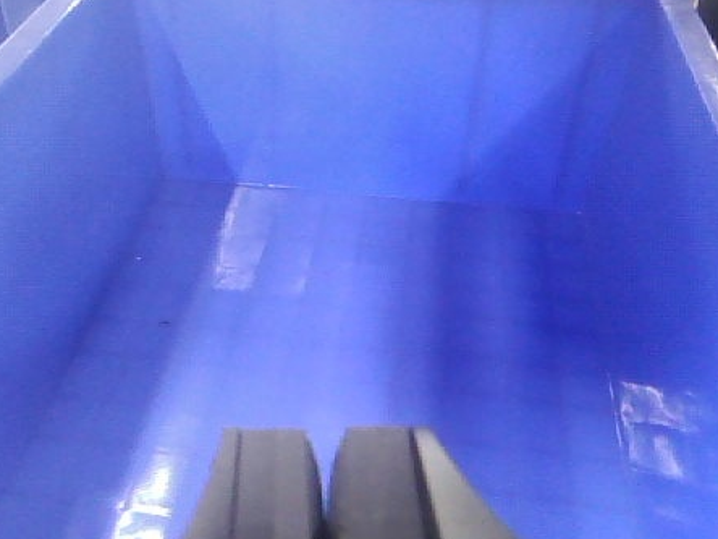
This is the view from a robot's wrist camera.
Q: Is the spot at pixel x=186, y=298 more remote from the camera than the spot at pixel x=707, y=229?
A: Yes.
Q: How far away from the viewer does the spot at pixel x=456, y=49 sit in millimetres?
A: Roughly 516 millimetres.
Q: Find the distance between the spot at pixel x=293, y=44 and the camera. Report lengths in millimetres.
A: Roughly 525 millimetres.
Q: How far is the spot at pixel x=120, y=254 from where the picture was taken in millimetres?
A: Roughly 516 millimetres.
